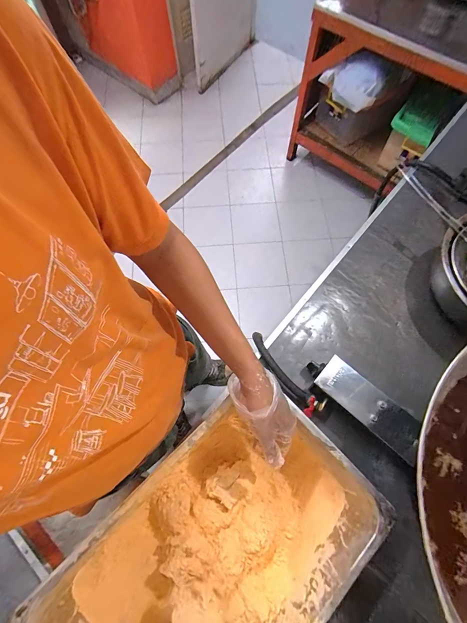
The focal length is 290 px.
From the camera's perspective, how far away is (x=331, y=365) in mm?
643

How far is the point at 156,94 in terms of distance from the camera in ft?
6.742

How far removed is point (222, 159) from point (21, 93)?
2.069 metres

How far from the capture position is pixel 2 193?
0.187 m

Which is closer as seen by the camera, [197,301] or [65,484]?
[65,484]

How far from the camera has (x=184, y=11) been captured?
170.2cm

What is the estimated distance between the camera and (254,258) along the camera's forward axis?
1.776 m

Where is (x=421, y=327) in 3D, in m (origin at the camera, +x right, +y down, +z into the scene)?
(0.481, 0.040, 0.746)

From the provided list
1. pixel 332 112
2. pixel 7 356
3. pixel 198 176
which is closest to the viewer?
pixel 7 356

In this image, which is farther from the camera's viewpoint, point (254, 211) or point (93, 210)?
point (254, 211)

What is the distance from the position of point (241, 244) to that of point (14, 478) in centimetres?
167.2

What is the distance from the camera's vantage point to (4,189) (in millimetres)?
188

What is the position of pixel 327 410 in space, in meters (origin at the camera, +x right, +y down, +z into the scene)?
(0.207, 0.219, 0.642)

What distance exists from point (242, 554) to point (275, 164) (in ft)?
7.293

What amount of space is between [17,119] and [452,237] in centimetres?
87.2

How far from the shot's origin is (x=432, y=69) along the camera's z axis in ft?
3.735

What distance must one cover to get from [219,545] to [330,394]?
353 millimetres

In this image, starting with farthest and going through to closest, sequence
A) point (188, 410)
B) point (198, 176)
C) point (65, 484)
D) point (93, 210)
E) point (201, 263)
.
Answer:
point (198, 176), point (188, 410), point (201, 263), point (65, 484), point (93, 210)

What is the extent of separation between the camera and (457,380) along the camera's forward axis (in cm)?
45.9

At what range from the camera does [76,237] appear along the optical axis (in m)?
0.248

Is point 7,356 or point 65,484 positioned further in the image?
point 65,484

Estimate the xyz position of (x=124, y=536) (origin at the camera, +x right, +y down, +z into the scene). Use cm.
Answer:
(-20.7, 42.8, 55.4)

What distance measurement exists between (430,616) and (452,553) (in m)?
0.257
